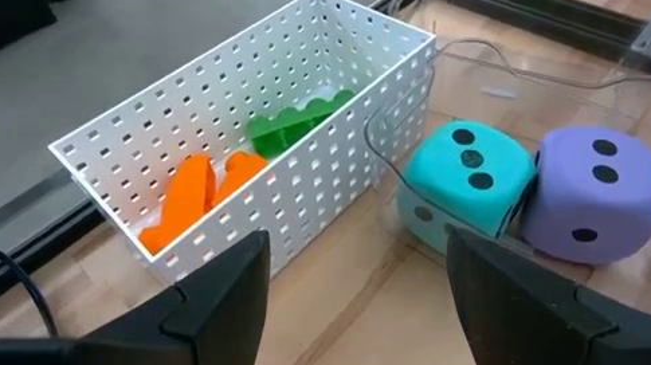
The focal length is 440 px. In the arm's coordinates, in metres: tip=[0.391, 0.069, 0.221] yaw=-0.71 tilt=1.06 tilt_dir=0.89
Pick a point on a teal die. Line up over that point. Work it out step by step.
Teal die: pixel (467, 172)
Where the gripper would land: below the image
Error right in the image ≈ 0.087 m
Error up in the image ≈ 0.147 m
Image right, in the arm's axes = (cos(yaw), sin(yaw)) = (cos(-0.71), sin(-0.71)) = (0.758, -0.652)
Image up, in the arm's axes = (-sin(yaw), cos(yaw)) = (0.652, 0.758)
Move = error right × image right + error up × image up = 0.087 × (0.758, -0.652) + 0.147 × (0.652, 0.758) = (0.162, 0.055) m
New position = tip + move = (0.391, 0.069) + (0.162, 0.055) = (0.553, 0.124) m
Distance to move = √(0.162² + 0.055²) = 0.171 m
Lined up before the move (within 0.02 m)? 0.171 ≥ 0.02, so no
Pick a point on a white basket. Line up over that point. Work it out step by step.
White basket: pixel (290, 99)
Where the gripper would land: below the image
Error right in the image ≈ -0.058 m
Error up in the image ≈ 0.319 m
Image right, in the arm's axes = (cos(yaw), sin(yaw)) = (cos(-0.71), sin(-0.71)) = (0.758, -0.652)
Image up, in the arm's axes = (-sin(yaw), cos(yaw)) = (0.652, 0.758)
Move = error right × image right + error up × image up = -0.058 × (0.758, -0.652) + 0.319 × (0.652, 0.758) = (0.164, 0.280) m
New position = tip + move = (0.391, 0.069) + (0.164, 0.280) = (0.555, 0.349) m
Distance to move = √(0.164² + 0.280²) = 0.324 m
Lined up before the move (within 0.02 m)? 0.324 ≥ 0.02, so no
